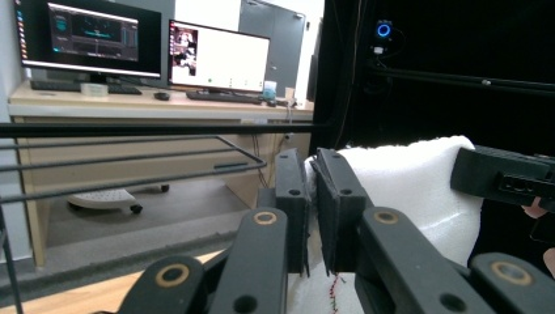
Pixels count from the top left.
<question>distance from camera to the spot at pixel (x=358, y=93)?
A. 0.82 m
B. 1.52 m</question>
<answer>B. 1.52 m</answer>
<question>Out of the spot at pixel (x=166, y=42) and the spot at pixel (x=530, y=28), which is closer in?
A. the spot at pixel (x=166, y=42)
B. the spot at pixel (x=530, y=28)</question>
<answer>B. the spot at pixel (x=530, y=28)</answer>
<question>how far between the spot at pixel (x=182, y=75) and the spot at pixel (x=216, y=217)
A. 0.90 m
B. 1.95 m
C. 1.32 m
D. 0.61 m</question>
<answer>A. 0.90 m</answer>
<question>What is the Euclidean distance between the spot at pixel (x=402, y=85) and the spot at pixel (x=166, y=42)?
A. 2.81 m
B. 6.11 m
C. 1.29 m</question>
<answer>C. 1.29 m</answer>
